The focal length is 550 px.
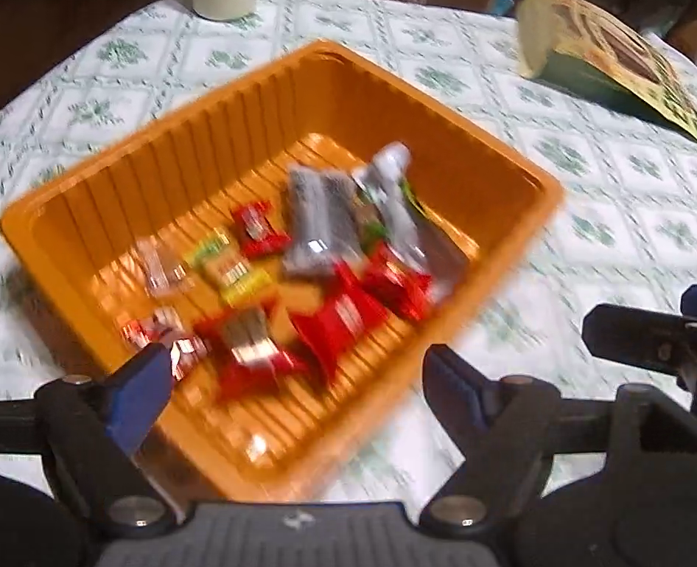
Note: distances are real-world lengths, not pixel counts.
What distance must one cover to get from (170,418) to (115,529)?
16.0 centimetres

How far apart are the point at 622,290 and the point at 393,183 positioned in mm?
192

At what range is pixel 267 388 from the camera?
0.292 m

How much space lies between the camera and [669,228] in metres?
0.429

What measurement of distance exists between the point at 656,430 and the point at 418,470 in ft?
0.689

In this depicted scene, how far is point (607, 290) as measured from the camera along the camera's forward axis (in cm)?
37.6

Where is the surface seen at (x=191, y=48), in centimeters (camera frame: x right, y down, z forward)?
(-14.4, -21.6, 46.0)

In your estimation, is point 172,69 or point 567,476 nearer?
point 567,476

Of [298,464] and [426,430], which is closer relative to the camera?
[298,464]

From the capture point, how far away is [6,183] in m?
0.339

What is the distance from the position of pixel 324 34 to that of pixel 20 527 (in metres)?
0.526

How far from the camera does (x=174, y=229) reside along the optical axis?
34.3 cm

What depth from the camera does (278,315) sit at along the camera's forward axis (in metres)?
0.318

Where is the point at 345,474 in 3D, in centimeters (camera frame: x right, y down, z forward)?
(0.0, 9.9, 27.4)

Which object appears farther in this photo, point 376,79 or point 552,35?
point 552,35

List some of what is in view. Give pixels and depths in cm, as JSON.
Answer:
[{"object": "orange ribbed tray", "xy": [195, 152], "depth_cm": 33.1}, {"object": "silver-grey packet", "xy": [320, 218], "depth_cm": 33.7}, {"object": "sunflower-seed bag", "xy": [608, 63], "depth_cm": 50.1}]

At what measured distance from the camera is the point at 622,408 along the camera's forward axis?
8.7 cm

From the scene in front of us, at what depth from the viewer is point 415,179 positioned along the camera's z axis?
386 mm
